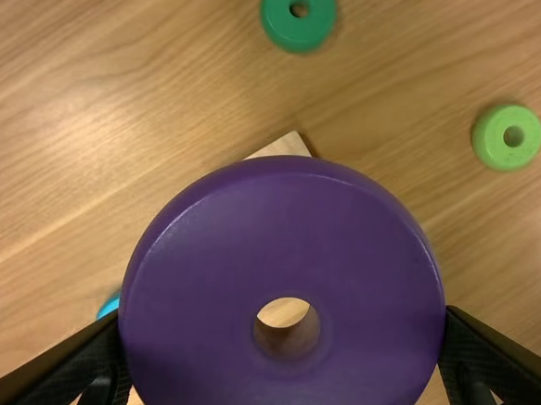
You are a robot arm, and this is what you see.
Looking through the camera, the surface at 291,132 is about 11.0 inches away.
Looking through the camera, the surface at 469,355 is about 3.0 inches away.
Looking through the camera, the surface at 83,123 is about 11.6 inches away.
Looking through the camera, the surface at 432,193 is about 12.0 inches away.
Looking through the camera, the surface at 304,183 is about 2.9 inches away.
